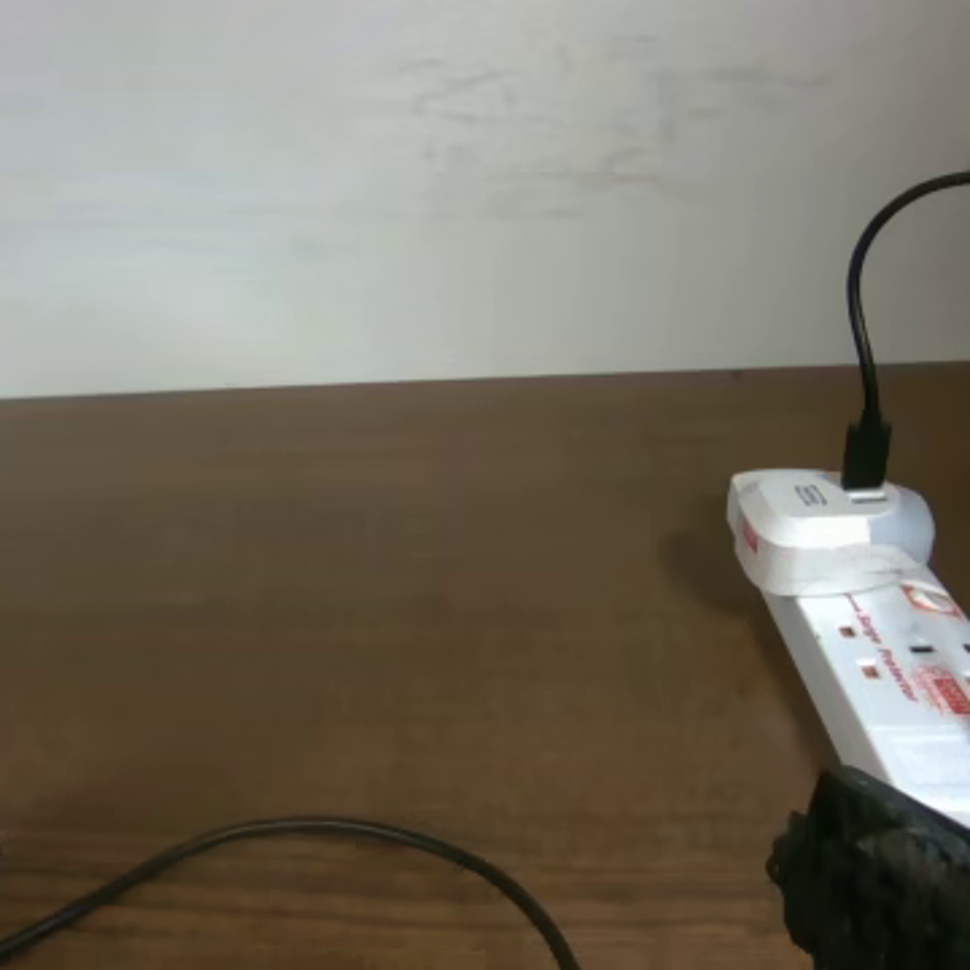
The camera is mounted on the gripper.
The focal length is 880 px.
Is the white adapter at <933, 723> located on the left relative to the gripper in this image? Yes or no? No.
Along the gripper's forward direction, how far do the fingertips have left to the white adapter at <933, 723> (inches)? Around 6.3 in to go.
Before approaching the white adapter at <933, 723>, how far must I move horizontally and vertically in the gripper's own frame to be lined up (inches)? Go 7.1 in to the right and 4.8 in down.
